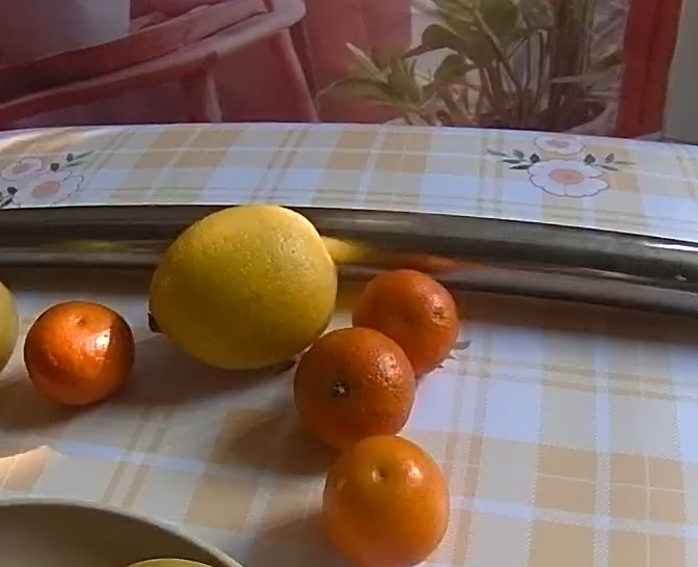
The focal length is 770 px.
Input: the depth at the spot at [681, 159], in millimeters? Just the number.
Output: 386
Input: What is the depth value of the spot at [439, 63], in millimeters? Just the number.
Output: 810
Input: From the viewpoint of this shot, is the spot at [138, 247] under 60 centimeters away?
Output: Yes
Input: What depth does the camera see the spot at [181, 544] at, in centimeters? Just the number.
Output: 19.0
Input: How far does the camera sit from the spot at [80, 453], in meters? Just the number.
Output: 0.252
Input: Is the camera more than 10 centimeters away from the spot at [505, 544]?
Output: Yes
